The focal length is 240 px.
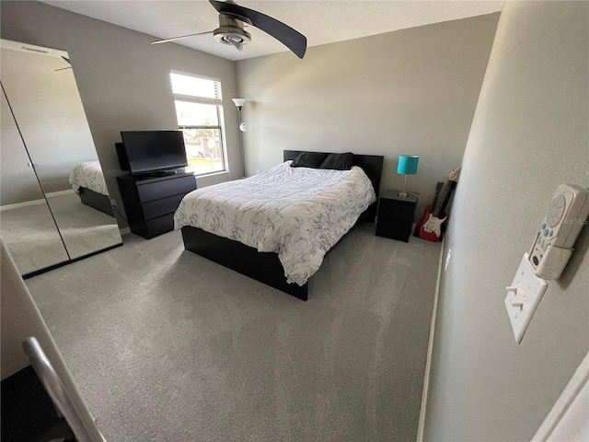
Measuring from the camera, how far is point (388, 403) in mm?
1287

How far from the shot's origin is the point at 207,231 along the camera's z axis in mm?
2451

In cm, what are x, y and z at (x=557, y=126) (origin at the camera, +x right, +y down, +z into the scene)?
(51, -18, 46)

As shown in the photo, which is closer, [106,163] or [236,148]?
[106,163]

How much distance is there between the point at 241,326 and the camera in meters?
1.77

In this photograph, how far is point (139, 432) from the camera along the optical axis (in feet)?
3.87

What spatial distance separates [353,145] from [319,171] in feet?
2.30

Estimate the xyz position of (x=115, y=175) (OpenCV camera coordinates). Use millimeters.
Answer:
(-2319, -590, 3096)

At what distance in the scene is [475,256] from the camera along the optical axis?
38.5 inches

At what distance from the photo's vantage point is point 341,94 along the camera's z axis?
3510mm

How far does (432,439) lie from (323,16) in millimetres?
3467

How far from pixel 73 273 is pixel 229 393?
2216mm

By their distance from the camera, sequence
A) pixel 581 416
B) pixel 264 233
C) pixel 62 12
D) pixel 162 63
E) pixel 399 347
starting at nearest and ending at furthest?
pixel 581 416
pixel 399 347
pixel 264 233
pixel 62 12
pixel 162 63

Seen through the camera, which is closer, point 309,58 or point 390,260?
point 390,260

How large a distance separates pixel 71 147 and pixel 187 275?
195 cm

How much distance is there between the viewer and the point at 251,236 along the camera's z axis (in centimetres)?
208

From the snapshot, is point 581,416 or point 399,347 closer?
point 581,416

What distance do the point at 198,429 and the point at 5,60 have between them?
3.38 m

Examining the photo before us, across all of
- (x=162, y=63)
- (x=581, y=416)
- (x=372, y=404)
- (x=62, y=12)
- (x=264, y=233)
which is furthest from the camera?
(x=162, y=63)

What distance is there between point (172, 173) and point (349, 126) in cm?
265

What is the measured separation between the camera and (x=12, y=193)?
2.30 m

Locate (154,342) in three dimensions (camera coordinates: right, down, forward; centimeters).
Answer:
(-97, 84, 165)

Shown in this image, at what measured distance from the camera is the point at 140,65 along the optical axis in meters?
3.11
